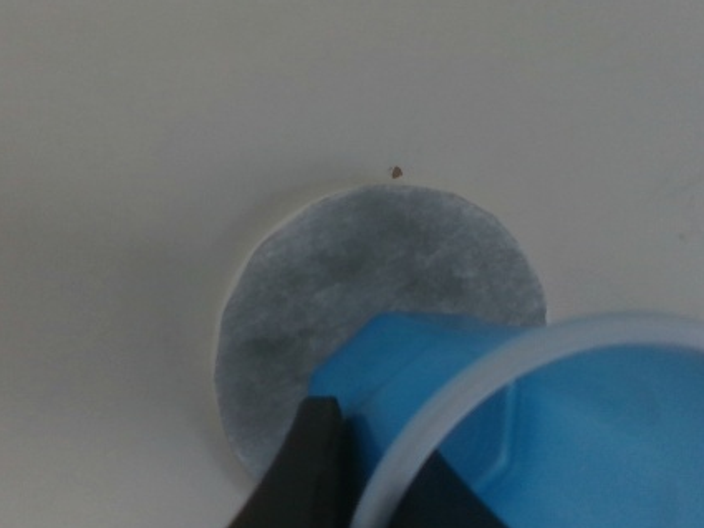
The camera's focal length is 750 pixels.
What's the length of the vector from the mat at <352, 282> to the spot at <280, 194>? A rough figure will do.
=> 30 mm
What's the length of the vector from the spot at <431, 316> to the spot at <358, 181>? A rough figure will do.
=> 41 mm
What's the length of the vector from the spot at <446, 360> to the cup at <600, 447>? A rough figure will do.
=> 42 mm
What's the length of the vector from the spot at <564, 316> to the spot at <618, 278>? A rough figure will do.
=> 20 mm
